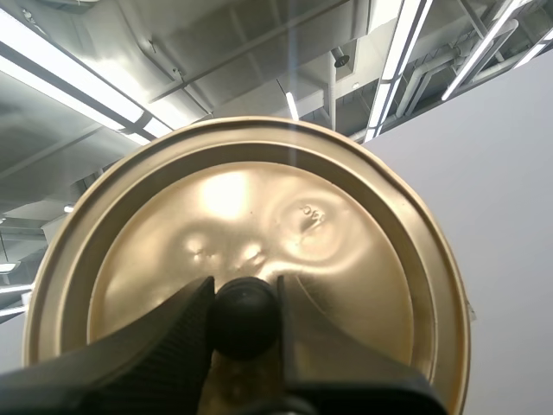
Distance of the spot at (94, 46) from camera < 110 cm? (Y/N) N
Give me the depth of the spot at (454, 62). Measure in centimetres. 291.7 cm
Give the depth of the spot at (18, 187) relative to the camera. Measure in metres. 2.381 m
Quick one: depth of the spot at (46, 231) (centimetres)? 328.9 cm
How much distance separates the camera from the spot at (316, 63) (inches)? 93.0 in
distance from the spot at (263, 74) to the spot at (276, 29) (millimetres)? 345 mm
